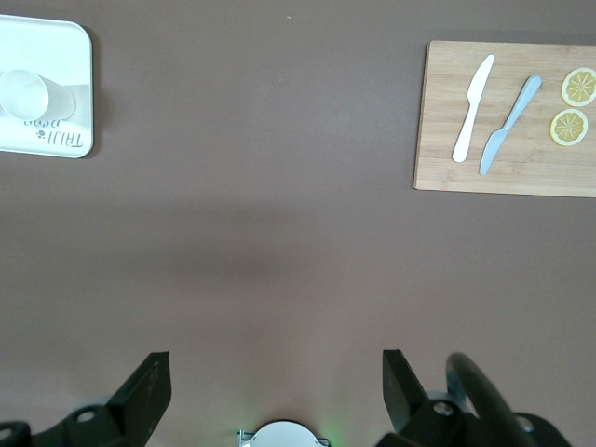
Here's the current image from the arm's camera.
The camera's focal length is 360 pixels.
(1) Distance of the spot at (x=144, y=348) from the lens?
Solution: Depth: 703 millimetres.
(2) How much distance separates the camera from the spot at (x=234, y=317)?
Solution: Looks like 684 millimetres.
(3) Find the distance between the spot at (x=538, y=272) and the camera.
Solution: 646 millimetres, roughly.
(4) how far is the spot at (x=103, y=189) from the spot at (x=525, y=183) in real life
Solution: The distance is about 736 millimetres.
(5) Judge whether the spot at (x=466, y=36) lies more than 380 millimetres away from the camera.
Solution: Yes.
